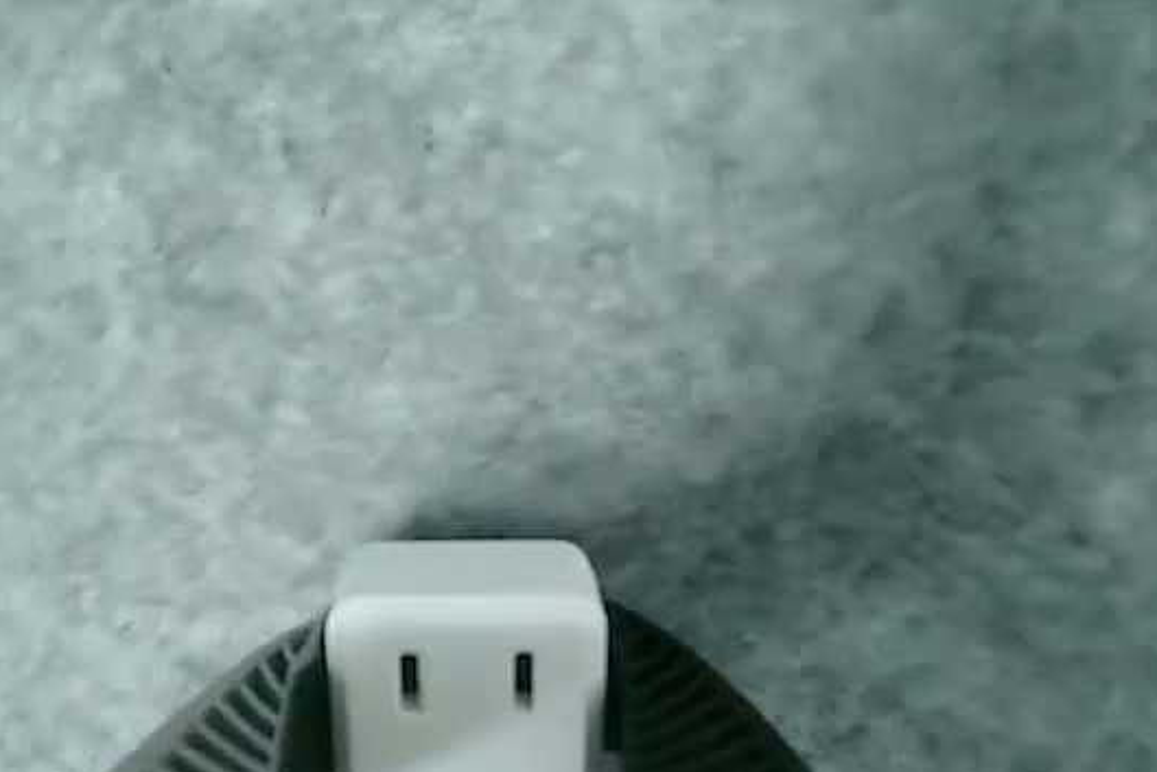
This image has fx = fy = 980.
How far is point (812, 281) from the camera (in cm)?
11.6
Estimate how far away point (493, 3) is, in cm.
11.5
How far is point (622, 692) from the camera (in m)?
0.108
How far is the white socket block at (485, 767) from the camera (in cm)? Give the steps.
Physical size ≈ 2.9 cm
Edge pixels: (333, 767), (595, 767)
Size in the image = 595 − 333 = 262 px
Depth = focal length × physical size / size in the image = 980 × 2.9 / 262 = 10.8 cm
